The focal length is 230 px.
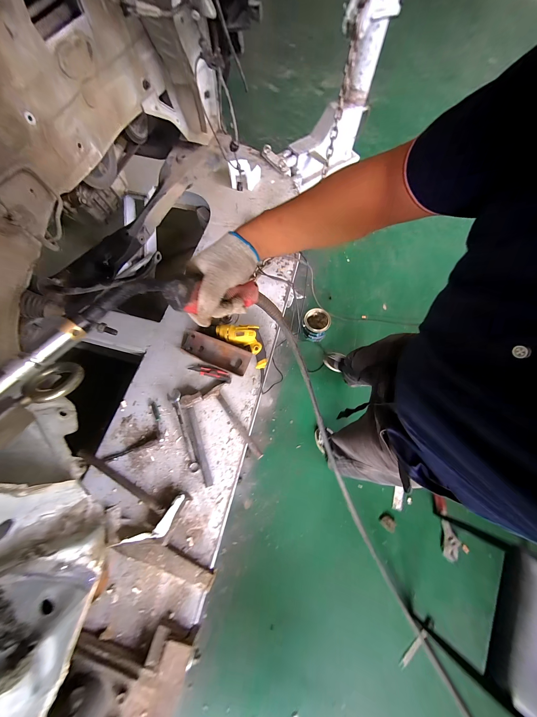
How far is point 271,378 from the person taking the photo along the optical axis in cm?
142.1

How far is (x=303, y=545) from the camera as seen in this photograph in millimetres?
1160

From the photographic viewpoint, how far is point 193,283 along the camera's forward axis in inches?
12.34

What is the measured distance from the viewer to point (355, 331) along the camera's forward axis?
1540mm

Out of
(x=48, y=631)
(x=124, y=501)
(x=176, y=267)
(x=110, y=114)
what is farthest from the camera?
(x=176, y=267)

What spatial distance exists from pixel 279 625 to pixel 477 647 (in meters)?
0.811

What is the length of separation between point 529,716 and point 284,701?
877mm

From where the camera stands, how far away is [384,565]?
108.9cm

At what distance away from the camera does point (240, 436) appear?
0.819 metres

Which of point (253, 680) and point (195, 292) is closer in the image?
point (195, 292)

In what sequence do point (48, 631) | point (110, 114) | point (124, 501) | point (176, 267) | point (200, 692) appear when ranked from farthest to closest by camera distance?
point (176, 267), point (200, 692), point (124, 501), point (110, 114), point (48, 631)

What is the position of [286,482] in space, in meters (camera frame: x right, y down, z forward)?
(0.100, 0.683, 1.267)

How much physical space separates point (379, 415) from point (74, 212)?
975 millimetres

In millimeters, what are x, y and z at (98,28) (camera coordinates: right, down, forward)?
(-319, -617, 428)

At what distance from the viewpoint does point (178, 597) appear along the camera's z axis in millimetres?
673

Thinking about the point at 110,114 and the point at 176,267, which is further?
the point at 176,267

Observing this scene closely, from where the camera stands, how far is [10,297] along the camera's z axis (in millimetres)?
442

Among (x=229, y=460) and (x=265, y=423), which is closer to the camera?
(x=229, y=460)

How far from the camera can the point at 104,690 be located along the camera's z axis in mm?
554

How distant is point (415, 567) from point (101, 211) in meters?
1.888

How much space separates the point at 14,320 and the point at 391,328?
1.703 metres

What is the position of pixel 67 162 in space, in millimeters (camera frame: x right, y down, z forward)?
(-387, -377, 441)

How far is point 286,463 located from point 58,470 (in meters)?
1.056
